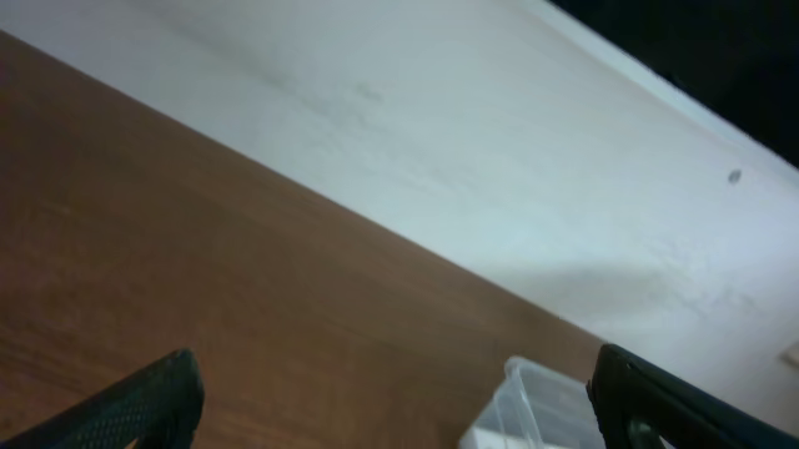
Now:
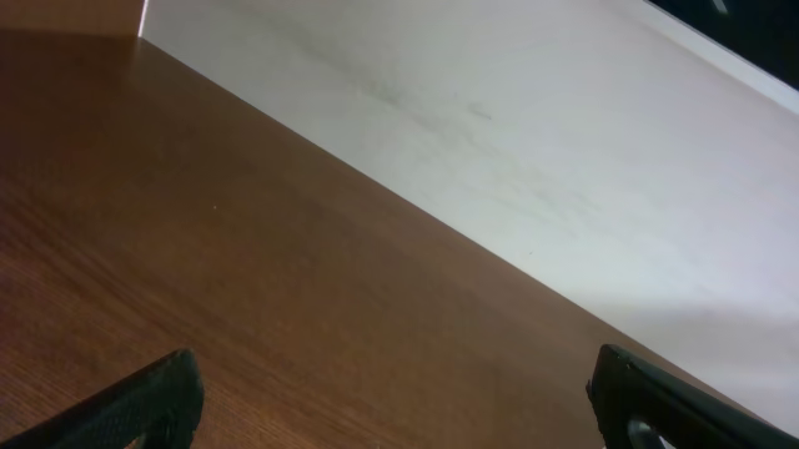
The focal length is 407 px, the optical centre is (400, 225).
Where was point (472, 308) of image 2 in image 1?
[370, 291]
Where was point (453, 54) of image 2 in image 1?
[337, 35]
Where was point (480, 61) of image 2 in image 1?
[364, 42]
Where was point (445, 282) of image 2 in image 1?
[342, 268]
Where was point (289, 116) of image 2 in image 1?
[166, 104]
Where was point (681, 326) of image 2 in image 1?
[567, 285]
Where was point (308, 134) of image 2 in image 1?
[191, 122]
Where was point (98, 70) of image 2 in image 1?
out of view
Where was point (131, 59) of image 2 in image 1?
out of view
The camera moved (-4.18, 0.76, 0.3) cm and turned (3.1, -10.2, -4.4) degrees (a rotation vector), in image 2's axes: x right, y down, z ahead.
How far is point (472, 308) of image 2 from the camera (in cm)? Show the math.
Match in image 1: (370, 291)
Lens distortion: small
Corrected for the turn = (370, 291) rotated by (-3.1, 10.2, 4.4) degrees = (437, 314)
Disparity in x = 437 - 472 = -35 px
Pixels from centre = 437 - 400 = 37 px
Depth = (focal length · move right - pixels from centre · move ahead) / disparity = (407 · (-4.18) - 37 · 0.3) / (-35) = (-1701.26 - 11.1) / (-35) = -1712.36 / (-35) = 48.9 cm
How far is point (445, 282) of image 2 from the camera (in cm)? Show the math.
Match in image 1: (342, 268)
Lens distortion: small
Corrected for the turn = (342, 268) rotated by (-3.1, 10.2, 4.4) degrees = (411, 288)
Disparity in x = 411 - 445 = -34 px
Pixels from centre = 411 - 400 = 11 px
Depth = (focal length · move right - pixels from centre · move ahead) / disparity = (407 · (-4.18) - 11 · 0.3) / (-34) = (-1701.26 - 3.3) / (-34) = -1704.56 / (-34) = 50.1 cm
